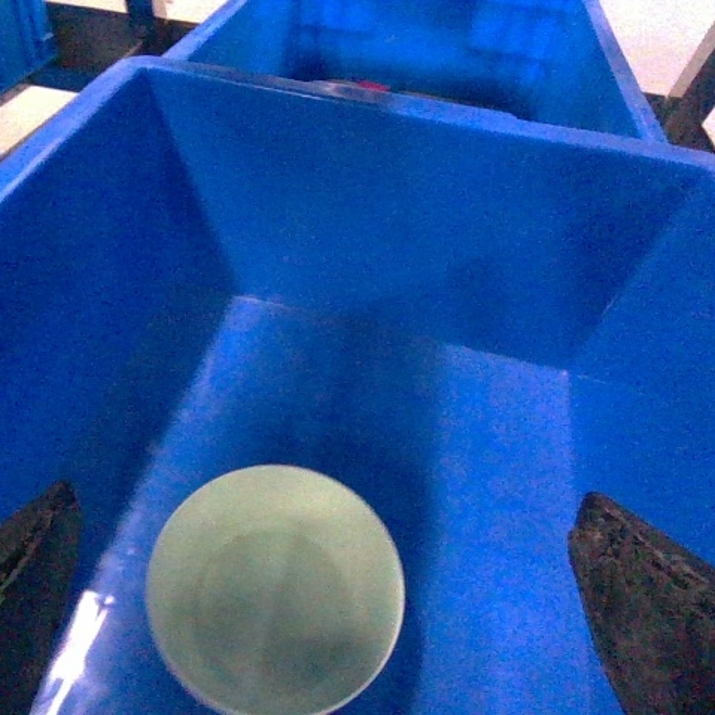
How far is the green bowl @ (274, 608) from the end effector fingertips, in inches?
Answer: approximately 9.3 inches
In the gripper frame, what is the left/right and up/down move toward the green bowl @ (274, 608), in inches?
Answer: left by 0.4 inches / down by 7.7 inches
